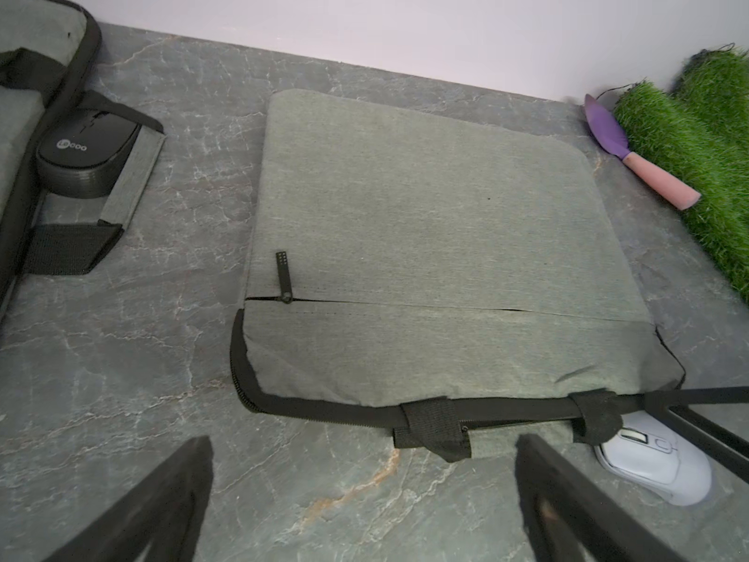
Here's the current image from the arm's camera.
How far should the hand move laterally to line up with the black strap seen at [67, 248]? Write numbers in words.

Twenty-two centimetres left.

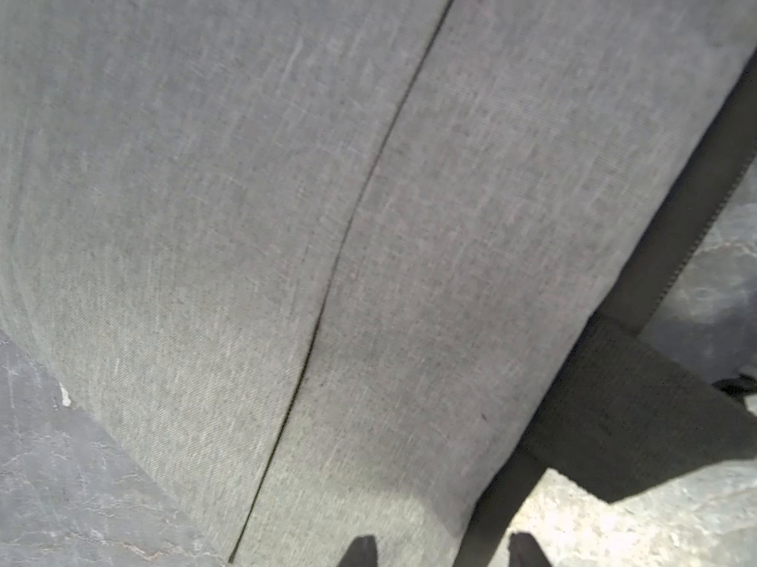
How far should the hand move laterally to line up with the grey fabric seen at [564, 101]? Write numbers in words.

Three centimetres right.

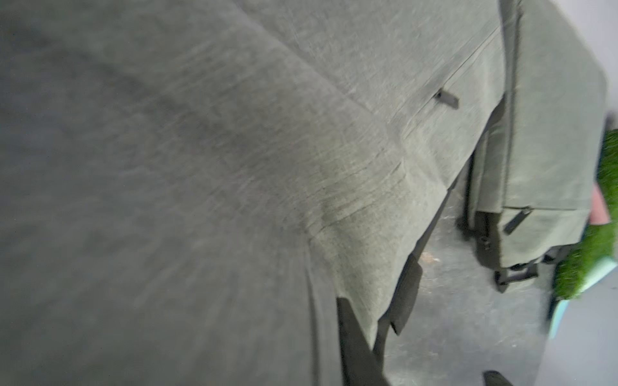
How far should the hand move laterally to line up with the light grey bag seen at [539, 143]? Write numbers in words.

Twenty-five centimetres right.

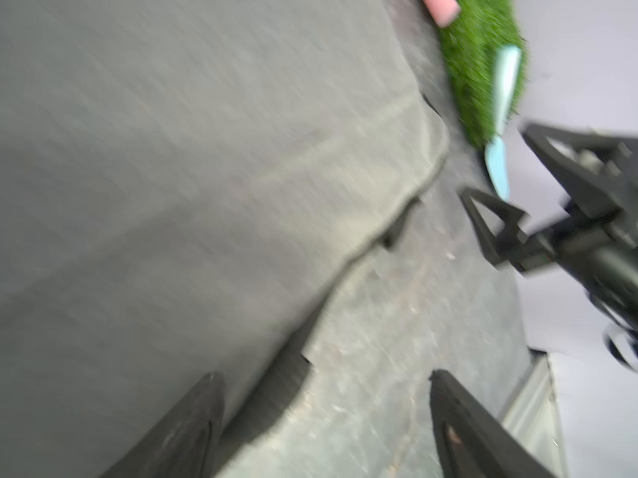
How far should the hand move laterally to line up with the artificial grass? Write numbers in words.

Twenty-one centimetres right.

